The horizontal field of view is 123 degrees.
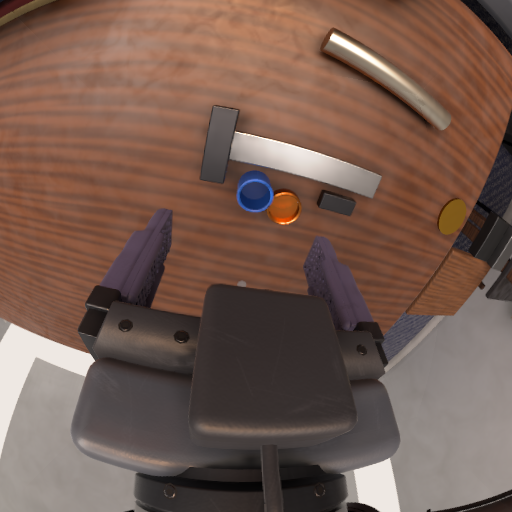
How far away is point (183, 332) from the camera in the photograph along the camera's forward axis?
0.066m

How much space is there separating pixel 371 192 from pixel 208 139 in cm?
21.2

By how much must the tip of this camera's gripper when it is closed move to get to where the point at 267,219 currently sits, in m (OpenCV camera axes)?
(0.024, -0.037, 0.153)

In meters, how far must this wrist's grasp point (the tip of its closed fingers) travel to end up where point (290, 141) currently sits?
0.159

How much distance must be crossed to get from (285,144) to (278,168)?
1.17 inches

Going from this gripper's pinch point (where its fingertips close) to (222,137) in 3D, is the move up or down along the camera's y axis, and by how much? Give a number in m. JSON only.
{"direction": "up", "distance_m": 0.111}

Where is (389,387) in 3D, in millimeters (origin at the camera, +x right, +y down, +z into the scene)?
(1500, 1478, 2097)

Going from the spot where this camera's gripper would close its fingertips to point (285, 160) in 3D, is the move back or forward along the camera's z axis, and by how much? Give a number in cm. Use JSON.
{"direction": "forward", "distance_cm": 9.7}

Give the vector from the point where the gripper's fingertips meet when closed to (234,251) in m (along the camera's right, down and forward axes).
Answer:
(-0.022, 0.004, 0.183)

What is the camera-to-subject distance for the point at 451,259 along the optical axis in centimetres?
70.0

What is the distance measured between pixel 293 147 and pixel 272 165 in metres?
0.032

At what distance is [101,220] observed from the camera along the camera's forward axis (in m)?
0.298

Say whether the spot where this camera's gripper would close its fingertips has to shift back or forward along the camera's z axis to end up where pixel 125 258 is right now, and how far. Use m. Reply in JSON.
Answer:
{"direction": "back", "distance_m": 0.061}

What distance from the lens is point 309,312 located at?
54mm

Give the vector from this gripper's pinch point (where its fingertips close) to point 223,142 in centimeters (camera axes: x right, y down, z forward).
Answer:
(-2.5, -10.7, 6.8)

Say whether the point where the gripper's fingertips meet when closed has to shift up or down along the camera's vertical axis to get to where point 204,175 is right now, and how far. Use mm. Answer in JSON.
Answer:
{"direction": "up", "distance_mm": 77}

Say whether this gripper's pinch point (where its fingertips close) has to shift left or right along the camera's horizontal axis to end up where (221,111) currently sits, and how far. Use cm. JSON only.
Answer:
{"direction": "left", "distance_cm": 2.5}

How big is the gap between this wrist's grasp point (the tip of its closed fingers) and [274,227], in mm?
167

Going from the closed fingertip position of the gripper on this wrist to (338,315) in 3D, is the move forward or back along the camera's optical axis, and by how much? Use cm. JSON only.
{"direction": "back", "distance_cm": 5.2}

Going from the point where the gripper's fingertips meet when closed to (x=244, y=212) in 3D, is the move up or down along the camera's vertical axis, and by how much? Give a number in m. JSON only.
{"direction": "up", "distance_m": 0.045}
